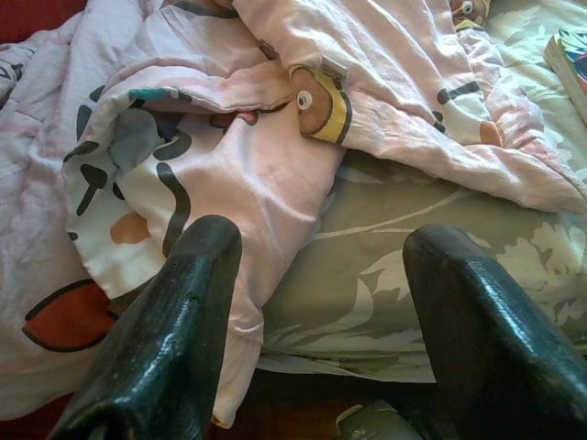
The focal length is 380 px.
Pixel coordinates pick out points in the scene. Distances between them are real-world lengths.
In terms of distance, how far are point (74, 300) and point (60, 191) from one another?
0.237 ft

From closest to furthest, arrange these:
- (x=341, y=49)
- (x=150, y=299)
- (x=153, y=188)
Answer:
(x=150, y=299)
(x=153, y=188)
(x=341, y=49)

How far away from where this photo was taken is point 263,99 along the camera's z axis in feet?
0.95

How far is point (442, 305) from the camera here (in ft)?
0.26

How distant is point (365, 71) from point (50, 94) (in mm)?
241

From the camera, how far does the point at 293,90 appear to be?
0.27 meters

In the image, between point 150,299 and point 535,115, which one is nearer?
point 150,299

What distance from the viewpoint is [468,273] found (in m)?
0.07

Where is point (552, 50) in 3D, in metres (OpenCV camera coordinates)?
(0.236, -0.154, 0.333)

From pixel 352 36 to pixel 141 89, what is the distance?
0.523 ft

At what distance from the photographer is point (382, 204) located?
10.66 inches

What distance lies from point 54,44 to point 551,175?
0.41 m

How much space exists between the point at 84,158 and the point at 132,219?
4.9 centimetres

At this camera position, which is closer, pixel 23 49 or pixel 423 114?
pixel 423 114

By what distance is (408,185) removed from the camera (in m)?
0.27

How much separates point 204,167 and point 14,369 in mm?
176

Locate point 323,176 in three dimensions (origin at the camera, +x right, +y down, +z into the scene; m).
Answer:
(0.020, -0.030, 0.255)

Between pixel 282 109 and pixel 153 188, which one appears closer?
pixel 153 188

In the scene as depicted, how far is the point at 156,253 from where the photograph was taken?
0.763 feet

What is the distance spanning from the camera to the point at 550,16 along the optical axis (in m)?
0.37

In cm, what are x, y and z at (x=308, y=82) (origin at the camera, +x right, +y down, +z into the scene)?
(1.1, -9.7, 26.1)

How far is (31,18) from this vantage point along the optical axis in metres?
0.36

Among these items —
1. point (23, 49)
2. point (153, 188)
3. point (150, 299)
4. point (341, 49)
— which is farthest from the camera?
point (23, 49)
